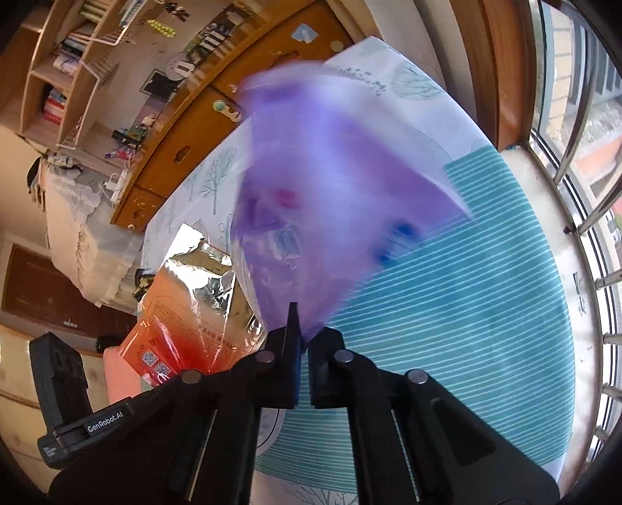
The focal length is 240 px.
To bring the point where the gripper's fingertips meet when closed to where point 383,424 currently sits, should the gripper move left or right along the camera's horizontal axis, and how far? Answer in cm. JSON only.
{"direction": "right", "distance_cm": 1.8}

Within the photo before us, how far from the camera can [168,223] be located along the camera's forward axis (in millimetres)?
375

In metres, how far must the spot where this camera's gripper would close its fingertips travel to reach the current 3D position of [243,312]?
0.07

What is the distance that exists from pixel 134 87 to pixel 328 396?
1.23m

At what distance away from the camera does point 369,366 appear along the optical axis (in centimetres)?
6.8

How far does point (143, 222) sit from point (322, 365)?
98.9cm

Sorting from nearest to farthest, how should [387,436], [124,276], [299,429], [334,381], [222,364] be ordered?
[387,436] → [334,381] → [299,429] → [222,364] → [124,276]

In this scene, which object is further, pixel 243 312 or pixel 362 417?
pixel 243 312

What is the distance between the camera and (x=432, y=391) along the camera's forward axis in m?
0.05

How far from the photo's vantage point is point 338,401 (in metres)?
0.06

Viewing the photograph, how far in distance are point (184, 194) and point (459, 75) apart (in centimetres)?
52.2

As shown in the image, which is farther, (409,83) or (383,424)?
(409,83)

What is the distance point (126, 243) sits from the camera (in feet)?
3.37

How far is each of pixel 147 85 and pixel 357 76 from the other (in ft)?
3.46

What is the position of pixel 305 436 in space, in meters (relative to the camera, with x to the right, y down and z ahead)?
(0.001, 0.120, 0.116)

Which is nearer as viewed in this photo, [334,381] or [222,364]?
[334,381]

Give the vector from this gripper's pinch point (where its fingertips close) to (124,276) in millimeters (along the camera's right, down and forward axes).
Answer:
(-1020, 137, 934)

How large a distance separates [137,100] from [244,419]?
123.9cm

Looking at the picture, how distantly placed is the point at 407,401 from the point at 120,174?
144.6 cm

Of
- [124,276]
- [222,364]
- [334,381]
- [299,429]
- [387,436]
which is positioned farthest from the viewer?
[124,276]

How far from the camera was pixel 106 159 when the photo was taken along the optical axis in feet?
2.96

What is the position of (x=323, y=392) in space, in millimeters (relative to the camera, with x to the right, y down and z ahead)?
(6, 46, 65)

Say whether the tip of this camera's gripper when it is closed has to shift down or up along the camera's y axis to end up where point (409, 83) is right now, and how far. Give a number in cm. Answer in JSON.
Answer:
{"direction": "up", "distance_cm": 17.2}

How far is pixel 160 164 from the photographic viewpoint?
1.923 ft

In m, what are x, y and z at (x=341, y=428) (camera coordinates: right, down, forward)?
(0.021, 0.104, 0.105)

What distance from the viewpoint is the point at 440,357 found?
9.3 cm

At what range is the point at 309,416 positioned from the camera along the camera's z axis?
0.398ft
